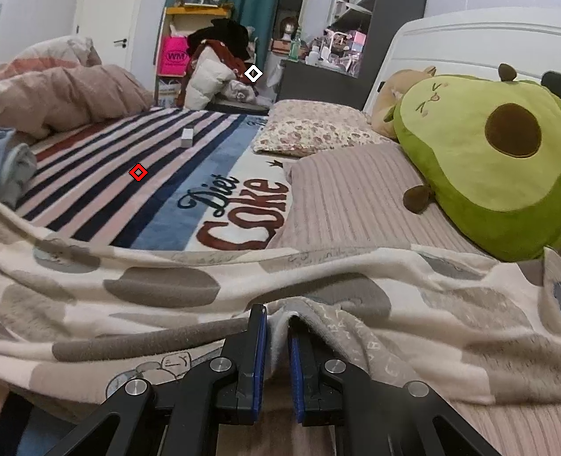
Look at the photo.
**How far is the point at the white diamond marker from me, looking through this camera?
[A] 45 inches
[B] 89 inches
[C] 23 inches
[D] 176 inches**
[B]

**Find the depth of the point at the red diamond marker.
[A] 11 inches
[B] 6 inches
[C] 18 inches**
[C]

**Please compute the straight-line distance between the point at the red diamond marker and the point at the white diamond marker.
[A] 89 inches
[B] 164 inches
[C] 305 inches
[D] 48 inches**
[A]

